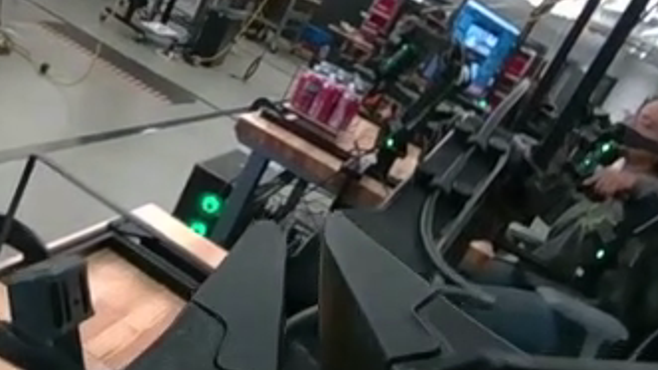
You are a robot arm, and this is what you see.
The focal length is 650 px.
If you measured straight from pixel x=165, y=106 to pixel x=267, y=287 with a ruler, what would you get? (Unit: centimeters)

Around 490 centimeters

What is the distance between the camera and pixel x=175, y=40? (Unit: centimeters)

Around 572 centimeters

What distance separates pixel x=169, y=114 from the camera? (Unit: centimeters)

Around 472 centimeters

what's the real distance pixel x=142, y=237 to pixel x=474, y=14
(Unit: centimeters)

Around 284 centimeters

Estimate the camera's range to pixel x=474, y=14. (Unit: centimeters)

Around 336 centimeters

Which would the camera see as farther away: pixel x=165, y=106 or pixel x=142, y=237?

Pixel x=165, y=106

